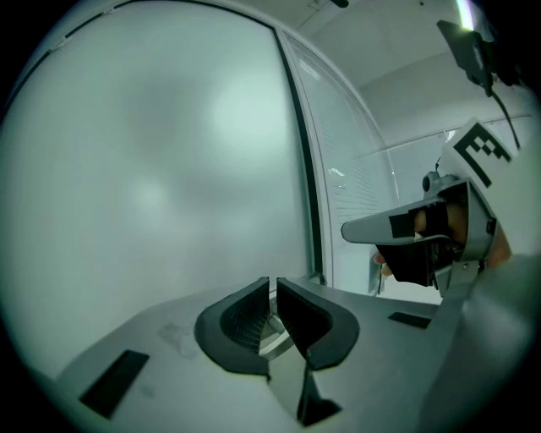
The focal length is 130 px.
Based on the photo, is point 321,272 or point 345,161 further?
point 345,161

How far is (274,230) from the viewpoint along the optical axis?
21.5cm

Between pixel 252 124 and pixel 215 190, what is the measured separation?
0.147m

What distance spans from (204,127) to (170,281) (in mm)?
219

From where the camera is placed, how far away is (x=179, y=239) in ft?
0.440

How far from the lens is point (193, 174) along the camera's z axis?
14.9cm

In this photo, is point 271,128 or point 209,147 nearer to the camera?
point 209,147

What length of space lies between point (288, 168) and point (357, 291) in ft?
1.681

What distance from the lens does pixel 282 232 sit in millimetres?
225

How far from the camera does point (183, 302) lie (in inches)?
5.13

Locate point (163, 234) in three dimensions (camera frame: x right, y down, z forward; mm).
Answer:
(-130, 23, 124)

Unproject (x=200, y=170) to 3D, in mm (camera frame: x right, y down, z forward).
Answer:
(-98, -62, 155)

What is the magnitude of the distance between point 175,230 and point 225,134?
161 mm

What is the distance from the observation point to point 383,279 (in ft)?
1.492

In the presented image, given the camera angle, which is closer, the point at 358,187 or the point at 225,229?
the point at 225,229

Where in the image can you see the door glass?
(153, 170)

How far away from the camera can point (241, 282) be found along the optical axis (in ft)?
0.566

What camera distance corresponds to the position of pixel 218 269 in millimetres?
157
